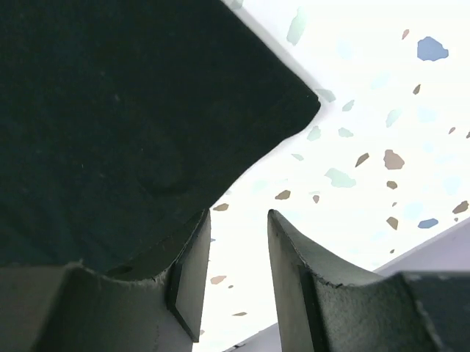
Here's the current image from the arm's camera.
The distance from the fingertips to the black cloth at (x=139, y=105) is 8.9 cm.
